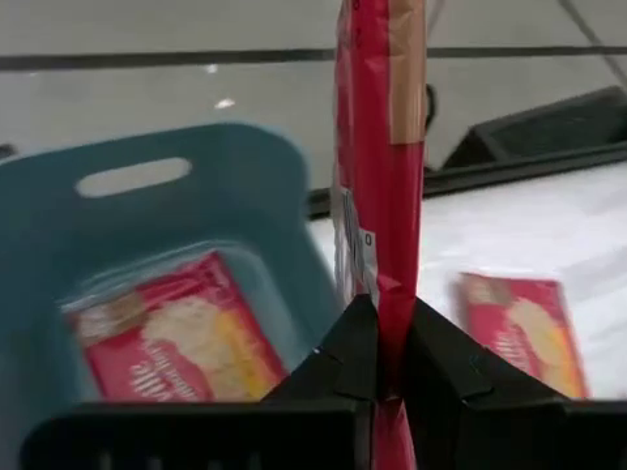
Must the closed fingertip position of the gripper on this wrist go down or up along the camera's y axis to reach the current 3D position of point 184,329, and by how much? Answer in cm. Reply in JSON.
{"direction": "down", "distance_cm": 4.4}

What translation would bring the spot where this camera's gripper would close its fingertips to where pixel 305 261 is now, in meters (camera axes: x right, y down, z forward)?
(-0.024, -0.002, 0.180)

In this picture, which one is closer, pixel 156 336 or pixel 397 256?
pixel 397 256

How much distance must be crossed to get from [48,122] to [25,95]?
0.385 feet

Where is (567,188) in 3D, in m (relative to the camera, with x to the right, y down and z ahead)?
(0.290, -0.053, 0.460)

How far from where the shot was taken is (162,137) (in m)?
0.231

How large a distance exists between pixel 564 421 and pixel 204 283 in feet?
0.965

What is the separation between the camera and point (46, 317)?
10.81 inches

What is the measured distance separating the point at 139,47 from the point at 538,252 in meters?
1.502

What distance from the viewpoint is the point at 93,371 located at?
268 millimetres

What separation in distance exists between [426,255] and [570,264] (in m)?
0.162

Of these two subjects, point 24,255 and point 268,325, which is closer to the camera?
point 24,255

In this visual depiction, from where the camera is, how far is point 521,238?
41.2cm

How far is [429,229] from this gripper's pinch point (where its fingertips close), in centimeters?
29.9

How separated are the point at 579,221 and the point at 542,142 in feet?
0.836

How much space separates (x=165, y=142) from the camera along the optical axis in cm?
23.4

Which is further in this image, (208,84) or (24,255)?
(208,84)

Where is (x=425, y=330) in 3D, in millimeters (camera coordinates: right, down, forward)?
(21, 18, 77)

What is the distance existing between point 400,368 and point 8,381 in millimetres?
224

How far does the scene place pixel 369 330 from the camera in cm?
7.8

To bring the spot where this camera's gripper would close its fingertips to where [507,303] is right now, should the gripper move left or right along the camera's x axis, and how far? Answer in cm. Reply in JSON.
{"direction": "right", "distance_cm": 15.0}

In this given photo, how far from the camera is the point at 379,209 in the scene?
3.22 inches

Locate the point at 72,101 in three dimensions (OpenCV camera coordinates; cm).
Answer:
(-72.5, -40.4, 133.2)

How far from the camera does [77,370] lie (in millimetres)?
272

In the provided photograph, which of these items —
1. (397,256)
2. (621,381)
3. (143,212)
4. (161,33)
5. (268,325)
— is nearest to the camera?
(397,256)

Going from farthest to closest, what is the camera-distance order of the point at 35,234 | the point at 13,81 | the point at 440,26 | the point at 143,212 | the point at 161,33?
the point at 440,26
the point at 161,33
the point at 13,81
the point at 143,212
the point at 35,234

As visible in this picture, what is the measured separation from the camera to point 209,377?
28.2 centimetres
